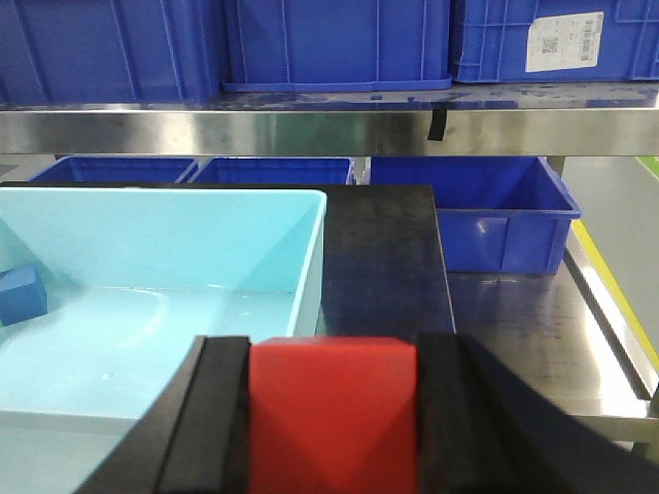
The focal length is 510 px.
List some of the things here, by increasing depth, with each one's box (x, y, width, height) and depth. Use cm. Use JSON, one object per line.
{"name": "blue block", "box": [0, 264, 47, 61], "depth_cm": 43.7}
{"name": "light blue plastic bin", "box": [0, 187, 325, 232], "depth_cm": 47.9}
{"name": "blue plastic bin", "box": [0, 0, 229, 105], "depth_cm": 69.6}
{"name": "blue plastic bin", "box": [451, 0, 208, 82], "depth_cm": 74.5}
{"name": "blue plastic bin", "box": [223, 0, 227, 92], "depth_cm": 76.4}
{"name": "blue plastic bin", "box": [371, 157, 210, 117], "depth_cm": 112.4}
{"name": "blue plastic bin", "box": [190, 157, 163, 27], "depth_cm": 142.9}
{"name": "blue plastic bin", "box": [30, 155, 170, 28], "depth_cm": 150.3}

